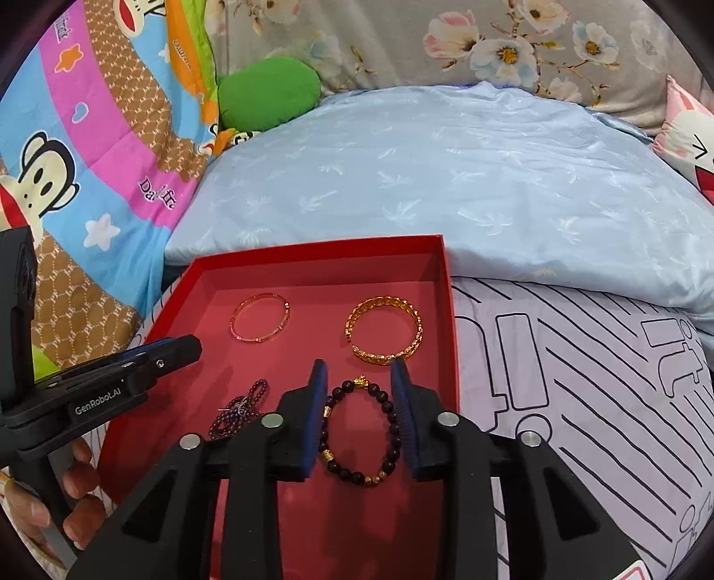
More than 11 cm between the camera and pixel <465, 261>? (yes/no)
Yes
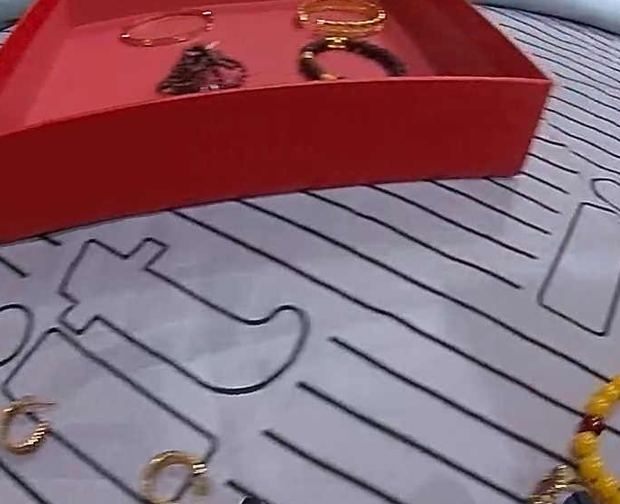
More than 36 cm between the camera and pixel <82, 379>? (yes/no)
No
